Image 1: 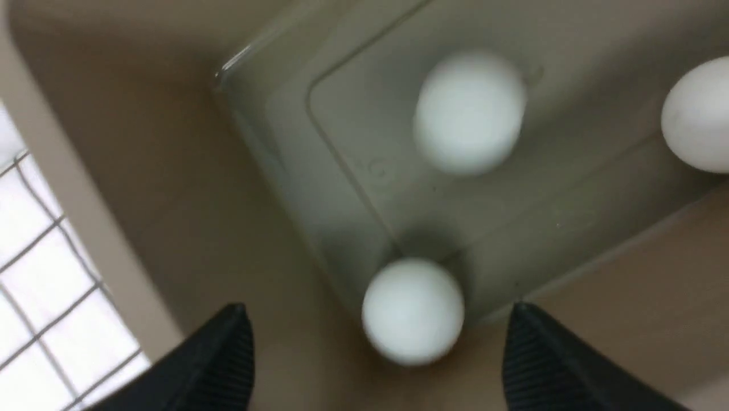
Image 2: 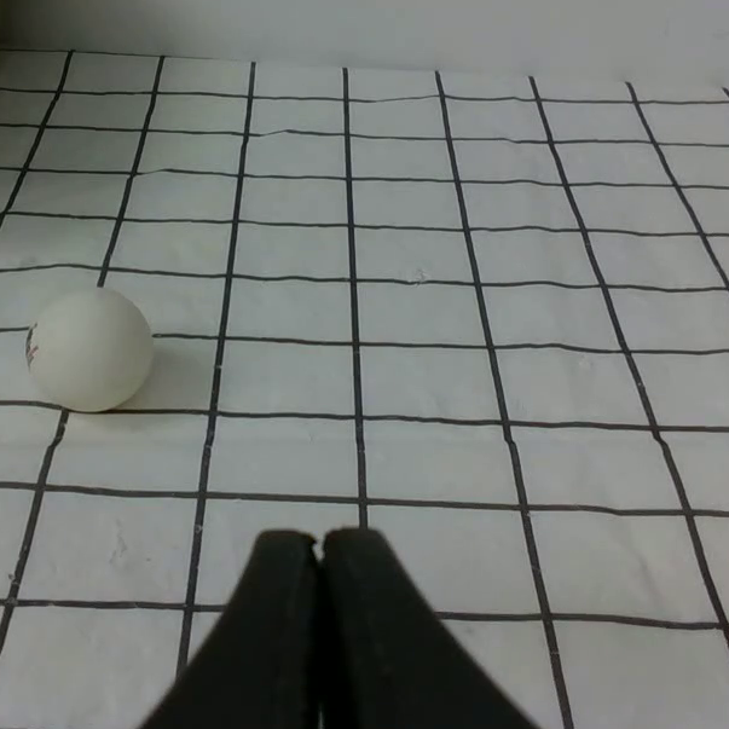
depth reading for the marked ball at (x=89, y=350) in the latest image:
33.9 centimeters
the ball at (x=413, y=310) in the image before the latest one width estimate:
4.8 centimeters
